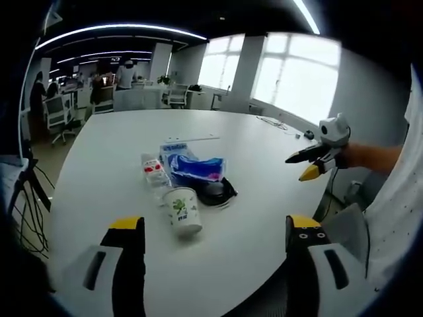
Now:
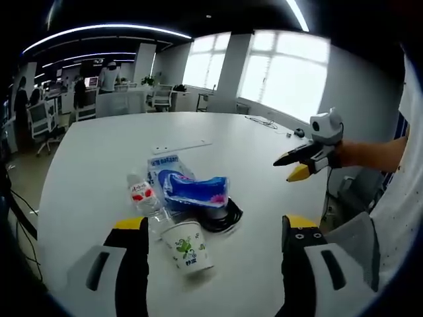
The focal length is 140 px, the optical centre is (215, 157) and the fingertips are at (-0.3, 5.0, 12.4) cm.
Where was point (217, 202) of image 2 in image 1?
[213, 178]
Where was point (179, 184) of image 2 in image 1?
[184, 163]
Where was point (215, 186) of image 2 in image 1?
[213, 166]
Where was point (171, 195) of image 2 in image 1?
[176, 170]
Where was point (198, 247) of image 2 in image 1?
[191, 207]
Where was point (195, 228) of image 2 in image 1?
[190, 193]
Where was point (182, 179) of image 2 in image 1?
[187, 160]
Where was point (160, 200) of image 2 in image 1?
[168, 175]
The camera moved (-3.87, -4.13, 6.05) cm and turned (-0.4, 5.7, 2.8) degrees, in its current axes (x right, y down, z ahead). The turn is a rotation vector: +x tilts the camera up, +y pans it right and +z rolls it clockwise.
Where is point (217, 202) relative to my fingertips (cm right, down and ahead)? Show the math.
In image 1: (213, 178)
Lens distortion: too large to triangulate
Depth ≈ 26.8 cm
Right of the camera ≈ 0.4 cm
Down from the camera ≈ 9.1 cm
Offset = (right, down, depth) - fingertips = (0.4, 9.1, 26.8) - (-0.3, 5.0, 12.4) = (0.7, 4.1, 14.4) cm
Between the fingers? no
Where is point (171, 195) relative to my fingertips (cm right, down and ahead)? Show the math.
In image 1: (176, 170)
Lens distortion: too large to triangulate
Depth ≈ 27.8 cm
Right of the camera ≈ -9.3 cm
Down from the camera ≈ 8.1 cm
Offset = (right, down, depth) - fingertips = (-9.3, 8.1, 27.8) - (-0.3, 5.0, 12.4) = (-9.0, 3.1, 15.4) cm
Between the fingers? no
